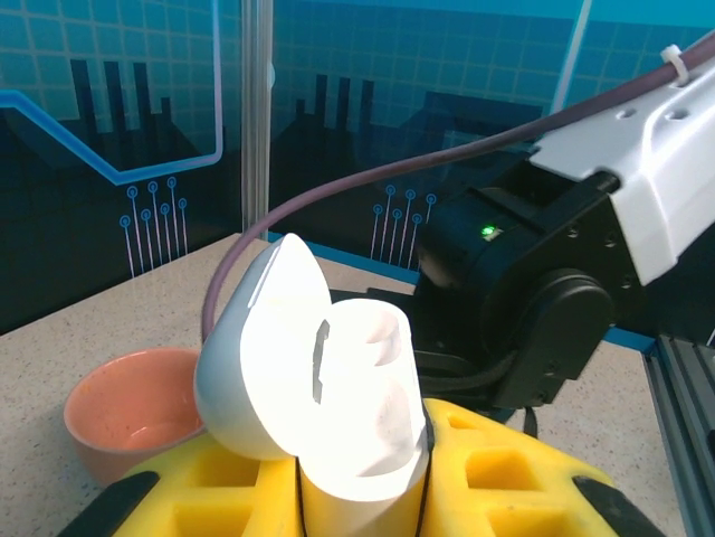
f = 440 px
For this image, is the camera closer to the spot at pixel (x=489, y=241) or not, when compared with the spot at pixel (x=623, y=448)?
Yes.
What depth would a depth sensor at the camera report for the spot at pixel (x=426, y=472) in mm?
About 73mm.
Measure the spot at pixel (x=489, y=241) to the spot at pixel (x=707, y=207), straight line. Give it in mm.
About 89mm.
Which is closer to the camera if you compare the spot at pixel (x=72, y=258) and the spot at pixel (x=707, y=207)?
The spot at pixel (x=707, y=207).
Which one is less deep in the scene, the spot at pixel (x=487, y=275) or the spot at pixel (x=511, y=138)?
The spot at pixel (x=487, y=275).
